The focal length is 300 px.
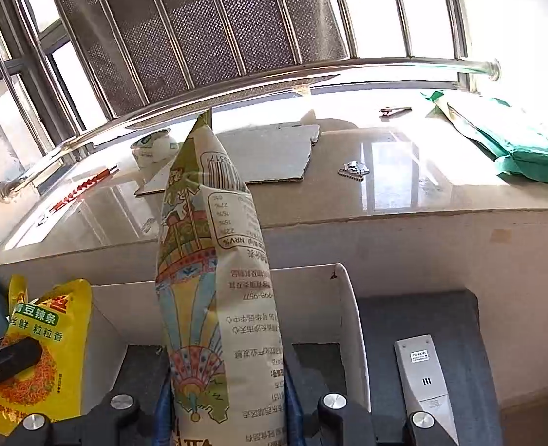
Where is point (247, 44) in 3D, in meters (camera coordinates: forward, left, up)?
(0.583, 0.041, 0.401)

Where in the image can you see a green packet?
[523, 146]

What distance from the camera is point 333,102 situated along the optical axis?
2.108ft

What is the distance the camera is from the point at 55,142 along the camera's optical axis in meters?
0.770

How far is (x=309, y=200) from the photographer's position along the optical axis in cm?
33.4

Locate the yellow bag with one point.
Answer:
(51, 346)

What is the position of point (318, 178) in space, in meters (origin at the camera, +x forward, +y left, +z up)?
(0.370, -0.056, 0.055)

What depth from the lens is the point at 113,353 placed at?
0.313m

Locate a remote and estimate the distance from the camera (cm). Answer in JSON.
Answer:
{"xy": [426, 380], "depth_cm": 23.4}

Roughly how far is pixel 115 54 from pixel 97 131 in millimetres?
230

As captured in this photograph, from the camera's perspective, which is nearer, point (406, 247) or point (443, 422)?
point (443, 422)

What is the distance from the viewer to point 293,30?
0.556 metres

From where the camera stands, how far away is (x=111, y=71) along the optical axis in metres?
0.625

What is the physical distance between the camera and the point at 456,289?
1.084 feet

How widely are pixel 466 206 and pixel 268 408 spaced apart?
298 mm

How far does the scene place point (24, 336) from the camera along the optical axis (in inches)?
5.15

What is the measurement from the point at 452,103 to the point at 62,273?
74.7 centimetres

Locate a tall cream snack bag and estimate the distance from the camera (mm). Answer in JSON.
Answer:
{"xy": [226, 321], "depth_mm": 89}

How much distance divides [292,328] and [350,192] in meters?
0.161

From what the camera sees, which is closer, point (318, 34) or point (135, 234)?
point (135, 234)

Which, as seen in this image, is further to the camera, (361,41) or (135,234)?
(361,41)
